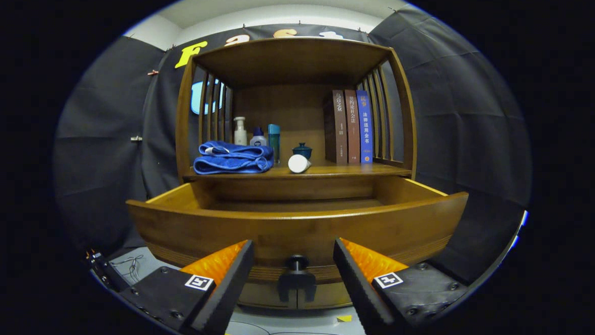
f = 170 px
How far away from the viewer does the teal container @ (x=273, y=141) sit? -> 51.9 cm
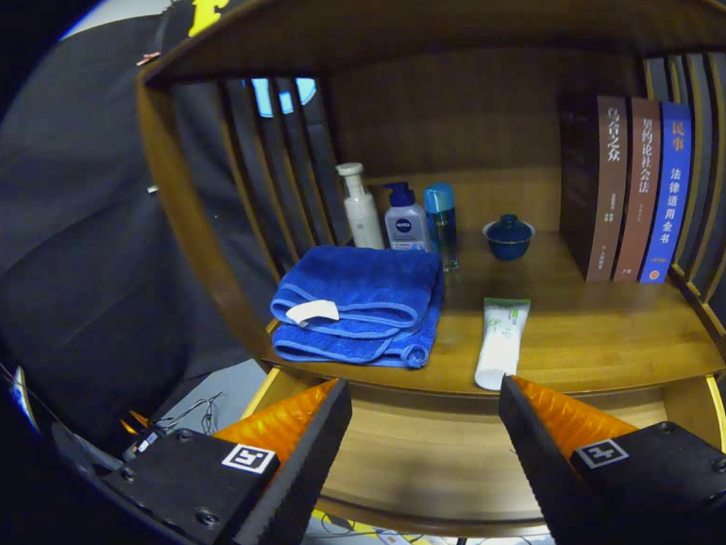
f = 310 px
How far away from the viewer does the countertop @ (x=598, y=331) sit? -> 25.2 cm
